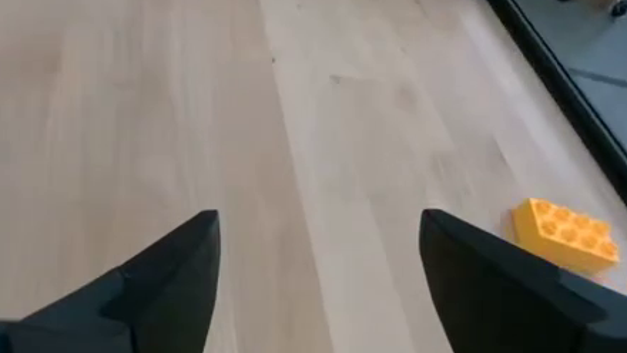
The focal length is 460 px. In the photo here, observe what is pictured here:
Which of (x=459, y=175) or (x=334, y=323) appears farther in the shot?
(x=459, y=175)

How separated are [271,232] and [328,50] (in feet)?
0.56

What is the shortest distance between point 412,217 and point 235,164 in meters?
0.11

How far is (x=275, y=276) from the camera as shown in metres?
0.22

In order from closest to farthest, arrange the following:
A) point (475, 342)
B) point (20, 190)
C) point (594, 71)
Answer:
point (475, 342) → point (20, 190) → point (594, 71)

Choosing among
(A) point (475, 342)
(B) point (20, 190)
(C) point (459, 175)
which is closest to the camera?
(A) point (475, 342)

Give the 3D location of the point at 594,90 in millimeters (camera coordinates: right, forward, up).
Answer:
(1402, 2408, 436)

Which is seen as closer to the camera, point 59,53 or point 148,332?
point 148,332

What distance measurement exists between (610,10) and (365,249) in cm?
377.3

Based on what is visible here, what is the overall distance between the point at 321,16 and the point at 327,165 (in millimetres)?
155

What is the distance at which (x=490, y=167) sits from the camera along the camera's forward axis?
13.60 inches

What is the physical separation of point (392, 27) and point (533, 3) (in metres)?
2.83

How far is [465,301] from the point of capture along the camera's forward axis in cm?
8.9

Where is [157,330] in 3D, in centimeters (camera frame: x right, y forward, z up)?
(-2.3, 6.6, -2.2)

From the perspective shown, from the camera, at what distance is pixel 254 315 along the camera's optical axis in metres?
0.21

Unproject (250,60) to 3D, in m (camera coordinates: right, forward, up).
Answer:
(-0.043, 0.305, 0.078)

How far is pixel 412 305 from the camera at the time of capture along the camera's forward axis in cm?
24.7

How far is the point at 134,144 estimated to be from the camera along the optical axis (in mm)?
231

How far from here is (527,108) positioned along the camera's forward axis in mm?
418

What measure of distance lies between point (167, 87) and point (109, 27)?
0.06 m

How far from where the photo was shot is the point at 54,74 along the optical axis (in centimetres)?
23.4

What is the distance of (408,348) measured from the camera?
231 mm

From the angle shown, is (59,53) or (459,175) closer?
(59,53)
